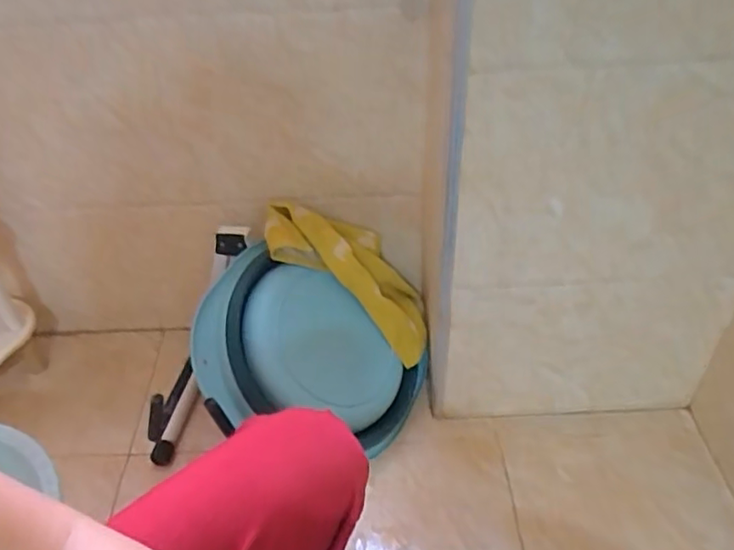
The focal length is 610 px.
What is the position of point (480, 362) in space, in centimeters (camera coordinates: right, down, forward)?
(17.5, 13.6, 94.7)

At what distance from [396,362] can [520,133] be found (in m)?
0.415

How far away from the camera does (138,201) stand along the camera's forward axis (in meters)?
0.975

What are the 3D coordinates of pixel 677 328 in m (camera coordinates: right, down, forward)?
(0.445, 0.076, 0.886)

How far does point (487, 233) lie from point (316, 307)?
0.284m

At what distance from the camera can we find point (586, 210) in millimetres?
765

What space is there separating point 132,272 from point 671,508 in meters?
0.923

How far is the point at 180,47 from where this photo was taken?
2.699 feet

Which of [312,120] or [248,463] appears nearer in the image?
[248,463]

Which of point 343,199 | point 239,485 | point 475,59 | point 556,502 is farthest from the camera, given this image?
point 343,199

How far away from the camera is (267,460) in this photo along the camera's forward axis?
1.467ft

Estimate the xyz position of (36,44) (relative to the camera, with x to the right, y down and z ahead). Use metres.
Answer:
(-0.446, -0.312, 0.814)

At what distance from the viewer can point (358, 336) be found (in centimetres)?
89.2

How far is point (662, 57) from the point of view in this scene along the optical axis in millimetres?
606

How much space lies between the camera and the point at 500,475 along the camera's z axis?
0.925 meters

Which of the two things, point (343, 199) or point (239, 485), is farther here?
point (343, 199)

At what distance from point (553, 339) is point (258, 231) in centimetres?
49.1

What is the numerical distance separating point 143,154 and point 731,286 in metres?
0.860

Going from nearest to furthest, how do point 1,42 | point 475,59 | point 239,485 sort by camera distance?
point 239,485 → point 475,59 → point 1,42

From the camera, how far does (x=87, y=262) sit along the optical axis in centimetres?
104.8

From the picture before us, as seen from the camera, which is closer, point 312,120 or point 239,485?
point 239,485

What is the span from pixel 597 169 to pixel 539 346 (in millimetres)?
302

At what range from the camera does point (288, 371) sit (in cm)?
85.9
